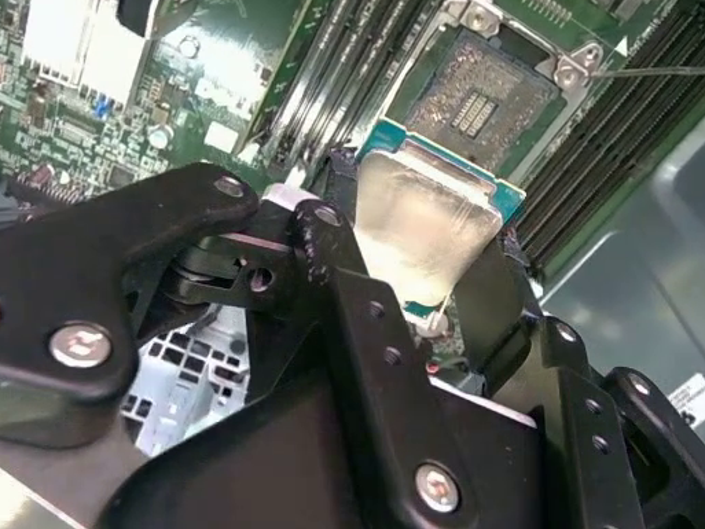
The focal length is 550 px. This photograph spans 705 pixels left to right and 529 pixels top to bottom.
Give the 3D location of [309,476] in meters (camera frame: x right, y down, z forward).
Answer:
(-0.005, 0.025, 0.064)

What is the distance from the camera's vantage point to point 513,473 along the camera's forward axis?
7.9cm

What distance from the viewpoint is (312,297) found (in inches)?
3.71

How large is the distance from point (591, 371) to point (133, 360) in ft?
0.295

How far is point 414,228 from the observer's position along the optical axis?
148 millimetres

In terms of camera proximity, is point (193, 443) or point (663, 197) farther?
point (663, 197)

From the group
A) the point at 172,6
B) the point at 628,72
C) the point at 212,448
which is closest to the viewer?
the point at 212,448

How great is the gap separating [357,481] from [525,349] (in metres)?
0.064

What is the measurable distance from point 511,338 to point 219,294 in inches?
2.56

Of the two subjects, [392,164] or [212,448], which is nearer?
[212,448]

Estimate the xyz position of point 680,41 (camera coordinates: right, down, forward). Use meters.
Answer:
(0.135, -0.091, 0.213)

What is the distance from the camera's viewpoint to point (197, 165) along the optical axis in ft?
0.347

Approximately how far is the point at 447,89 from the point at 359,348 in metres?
0.183

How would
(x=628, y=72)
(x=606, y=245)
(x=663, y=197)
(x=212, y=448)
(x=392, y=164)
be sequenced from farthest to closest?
(x=606, y=245) > (x=663, y=197) > (x=628, y=72) > (x=392, y=164) > (x=212, y=448)

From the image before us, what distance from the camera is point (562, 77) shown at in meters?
0.226

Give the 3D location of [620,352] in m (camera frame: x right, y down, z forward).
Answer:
(0.115, 0.038, 0.228)

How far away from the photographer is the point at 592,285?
0.262m

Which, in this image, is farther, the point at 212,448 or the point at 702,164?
the point at 702,164

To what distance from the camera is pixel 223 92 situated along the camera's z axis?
0.243 meters

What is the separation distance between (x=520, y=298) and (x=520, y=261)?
1.8 centimetres

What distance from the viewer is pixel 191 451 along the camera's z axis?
62 mm

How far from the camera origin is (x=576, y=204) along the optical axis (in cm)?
26.4
